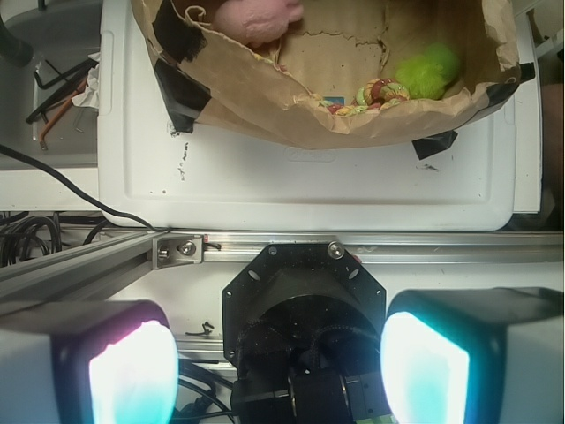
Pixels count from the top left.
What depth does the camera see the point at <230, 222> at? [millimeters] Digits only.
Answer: 282
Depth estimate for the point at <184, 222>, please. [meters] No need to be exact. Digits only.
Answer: 0.28
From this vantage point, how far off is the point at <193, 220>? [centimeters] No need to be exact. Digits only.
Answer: 28
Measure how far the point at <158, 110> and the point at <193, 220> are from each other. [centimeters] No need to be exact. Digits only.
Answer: 12
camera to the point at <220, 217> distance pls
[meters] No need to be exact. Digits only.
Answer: 0.28
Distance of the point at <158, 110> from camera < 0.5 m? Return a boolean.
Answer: True
